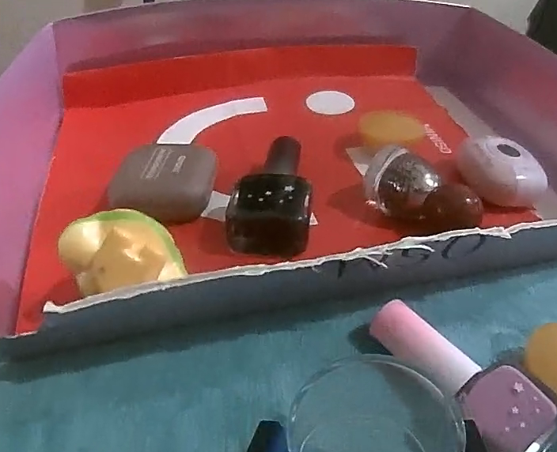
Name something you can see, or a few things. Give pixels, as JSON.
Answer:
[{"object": "clear glass cup", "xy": [377, 450]}]

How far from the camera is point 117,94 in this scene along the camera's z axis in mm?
315

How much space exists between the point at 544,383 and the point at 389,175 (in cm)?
11.7

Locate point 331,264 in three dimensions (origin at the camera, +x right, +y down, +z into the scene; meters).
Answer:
(0.017, 0.012, 0.154)

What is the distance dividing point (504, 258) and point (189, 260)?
0.441 ft

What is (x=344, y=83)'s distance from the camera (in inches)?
13.51

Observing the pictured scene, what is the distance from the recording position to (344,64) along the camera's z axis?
1.129ft

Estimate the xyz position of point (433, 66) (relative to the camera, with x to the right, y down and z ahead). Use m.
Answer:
(0.120, -0.135, 0.373)

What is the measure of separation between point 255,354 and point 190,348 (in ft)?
0.080

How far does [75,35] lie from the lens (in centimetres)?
29.4

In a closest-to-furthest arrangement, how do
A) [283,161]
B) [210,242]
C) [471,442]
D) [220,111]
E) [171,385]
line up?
[471,442] → [171,385] → [210,242] → [283,161] → [220,111]

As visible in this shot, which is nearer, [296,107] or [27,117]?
[27,117]

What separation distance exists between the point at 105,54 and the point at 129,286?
22.9 centimetres

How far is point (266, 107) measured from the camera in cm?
31.7

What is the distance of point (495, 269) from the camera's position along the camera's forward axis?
20.2 centimetres

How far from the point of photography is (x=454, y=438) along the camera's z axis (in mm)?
92

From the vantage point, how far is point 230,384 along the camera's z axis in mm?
161

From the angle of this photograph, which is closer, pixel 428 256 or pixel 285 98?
pixel 428 256
